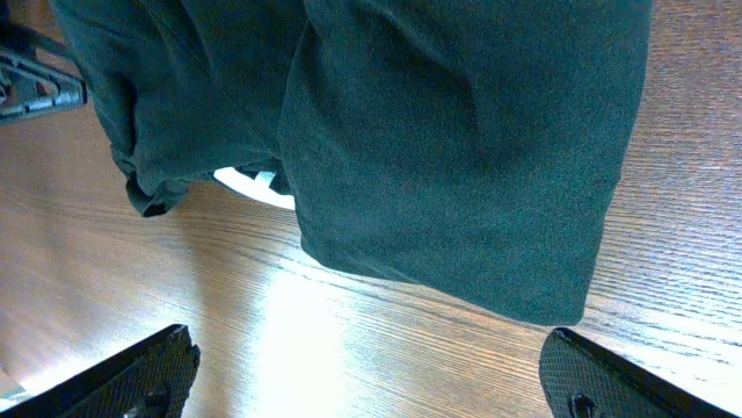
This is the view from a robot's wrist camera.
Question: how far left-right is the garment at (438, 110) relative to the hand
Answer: 2.9 cm right

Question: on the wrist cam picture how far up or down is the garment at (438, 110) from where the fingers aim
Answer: 4.3 cm up

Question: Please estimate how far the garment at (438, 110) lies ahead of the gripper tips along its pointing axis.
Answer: 8.6 cm

